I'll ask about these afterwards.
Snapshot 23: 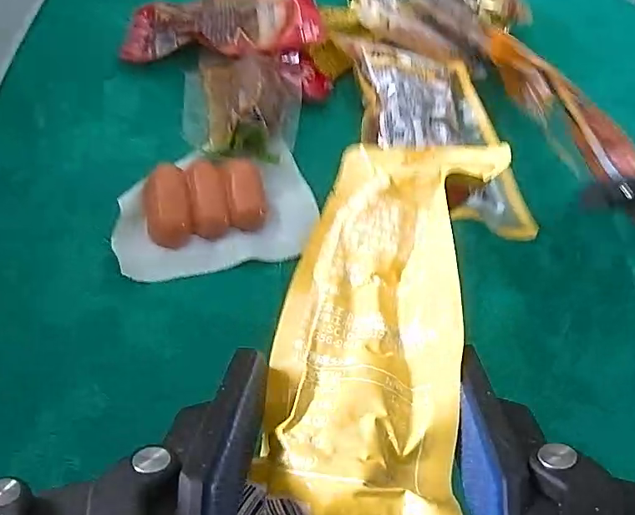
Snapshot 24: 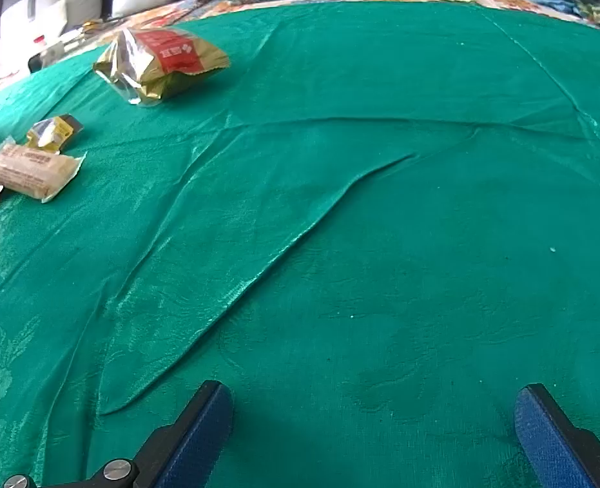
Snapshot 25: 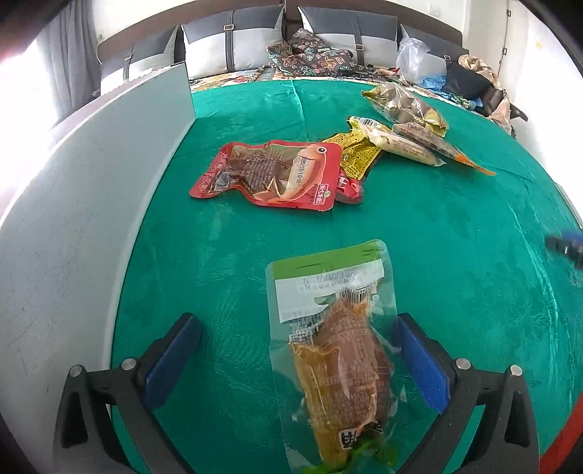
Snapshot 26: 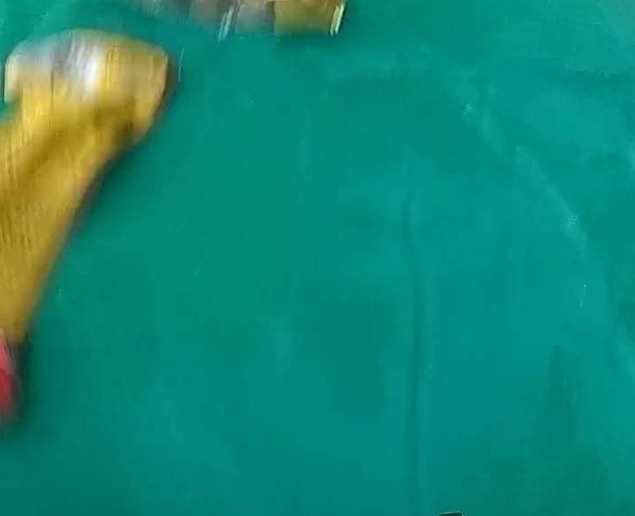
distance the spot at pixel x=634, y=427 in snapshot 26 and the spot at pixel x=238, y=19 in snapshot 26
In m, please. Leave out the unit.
0.24
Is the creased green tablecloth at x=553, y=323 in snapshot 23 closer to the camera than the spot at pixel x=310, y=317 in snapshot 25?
no
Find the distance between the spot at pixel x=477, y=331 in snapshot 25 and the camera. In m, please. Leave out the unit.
0.10
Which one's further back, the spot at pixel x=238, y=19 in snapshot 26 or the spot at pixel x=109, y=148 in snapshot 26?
spot at pixel x=238, y=19 in snapshot 26
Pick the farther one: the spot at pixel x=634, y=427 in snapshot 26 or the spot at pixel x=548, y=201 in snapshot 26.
spot at pixel x=548, y=201 in snapshot 26
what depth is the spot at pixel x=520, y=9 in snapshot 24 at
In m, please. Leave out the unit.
0.73
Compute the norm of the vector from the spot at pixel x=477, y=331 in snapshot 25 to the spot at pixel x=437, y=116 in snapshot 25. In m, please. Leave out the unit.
0.28
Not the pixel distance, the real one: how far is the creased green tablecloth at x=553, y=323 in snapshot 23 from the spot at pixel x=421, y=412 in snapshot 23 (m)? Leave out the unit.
0.16
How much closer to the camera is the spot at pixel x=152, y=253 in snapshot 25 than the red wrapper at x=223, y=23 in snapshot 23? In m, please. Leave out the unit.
0.14
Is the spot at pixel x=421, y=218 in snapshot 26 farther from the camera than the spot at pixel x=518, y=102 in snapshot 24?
no
